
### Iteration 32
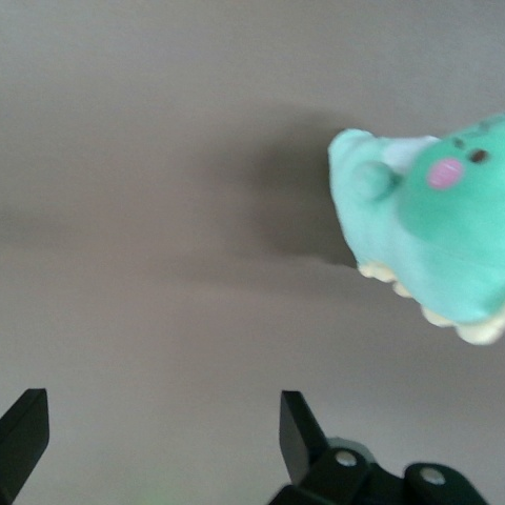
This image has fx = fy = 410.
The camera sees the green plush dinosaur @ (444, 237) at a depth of 22.0 centimetres.

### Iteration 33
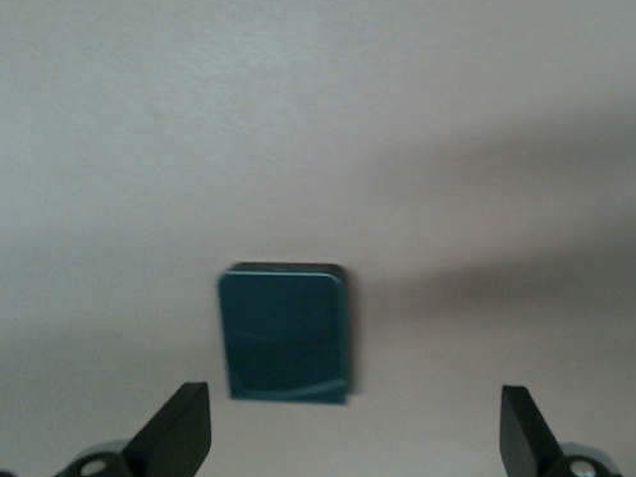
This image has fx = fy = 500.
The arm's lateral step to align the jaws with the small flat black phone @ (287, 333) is 4.7 centimetres to the left.

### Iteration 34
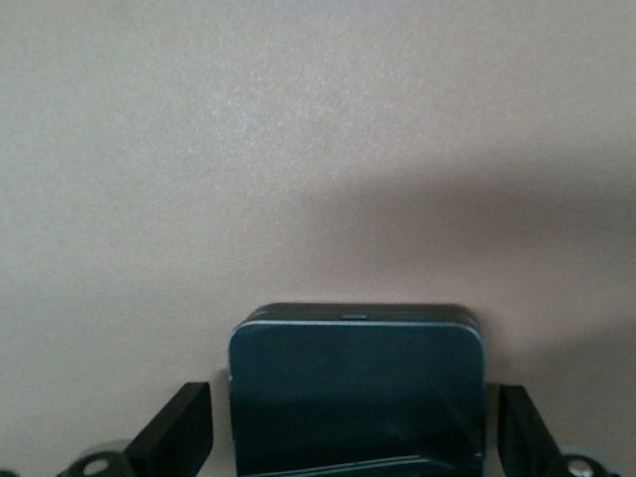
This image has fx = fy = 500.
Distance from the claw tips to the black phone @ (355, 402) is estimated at 2.9 centimetres.
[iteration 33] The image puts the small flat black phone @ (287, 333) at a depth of 27.9 centimetres.
